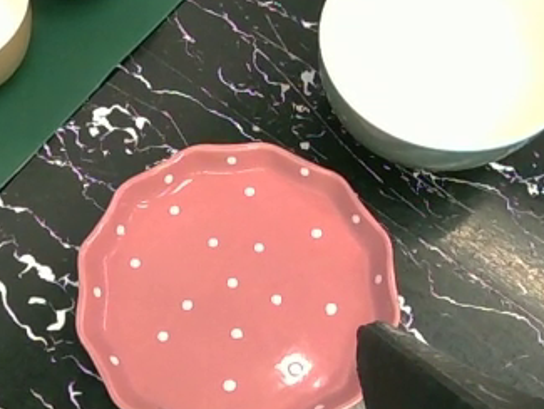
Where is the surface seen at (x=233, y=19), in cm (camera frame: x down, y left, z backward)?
(-13.9, 3.0, -50.5)

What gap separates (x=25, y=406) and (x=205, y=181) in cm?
18.4

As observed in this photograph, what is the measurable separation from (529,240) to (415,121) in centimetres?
10.6

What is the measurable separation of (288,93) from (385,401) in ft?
1.204

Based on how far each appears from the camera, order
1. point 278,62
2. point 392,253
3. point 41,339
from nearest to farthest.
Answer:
point 41,339 → point 392,253 → point 278,62

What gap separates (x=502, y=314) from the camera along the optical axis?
422 millimetres

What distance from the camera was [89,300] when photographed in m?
0.390

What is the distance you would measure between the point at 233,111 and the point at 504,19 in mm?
185

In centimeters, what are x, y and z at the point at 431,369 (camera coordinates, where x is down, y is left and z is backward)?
(2.8, -2.7, -11.4)

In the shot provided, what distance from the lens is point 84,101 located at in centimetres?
46.9

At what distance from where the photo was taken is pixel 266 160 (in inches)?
17.14

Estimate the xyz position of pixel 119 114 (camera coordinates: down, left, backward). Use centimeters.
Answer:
(-6.5, 11.0, -46.8)

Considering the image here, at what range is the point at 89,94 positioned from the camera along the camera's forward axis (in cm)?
47.1

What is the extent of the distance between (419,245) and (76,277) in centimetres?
22.4

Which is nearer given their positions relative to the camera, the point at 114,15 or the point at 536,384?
the point at 536,384

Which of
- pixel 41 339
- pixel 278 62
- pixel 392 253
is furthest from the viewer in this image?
pixel 278 62

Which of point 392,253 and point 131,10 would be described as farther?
point 131,10

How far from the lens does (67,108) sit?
46.5cm

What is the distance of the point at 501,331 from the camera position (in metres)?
0.418

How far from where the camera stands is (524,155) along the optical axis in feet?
1.536

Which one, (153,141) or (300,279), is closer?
(300,279)

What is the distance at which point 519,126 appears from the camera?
1.359 feet

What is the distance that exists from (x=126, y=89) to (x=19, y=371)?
0.214 meters
